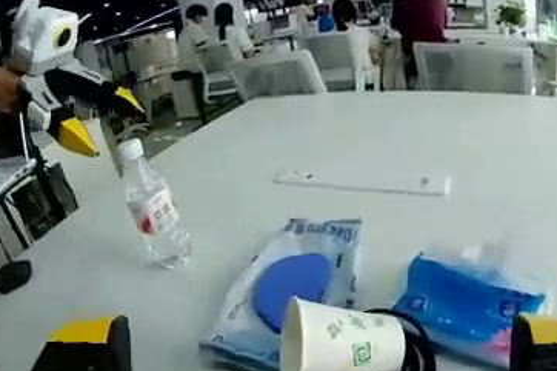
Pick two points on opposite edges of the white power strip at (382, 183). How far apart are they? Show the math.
Real span ≈ 32.4 cm
Edge pixels: (274, 179), (448, 186)
Apparent span = √((448 - 274)² + (186 - 179)²) = 174 px
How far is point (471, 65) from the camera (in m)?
1.05
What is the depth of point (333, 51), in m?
2.64
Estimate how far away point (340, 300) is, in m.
0.33
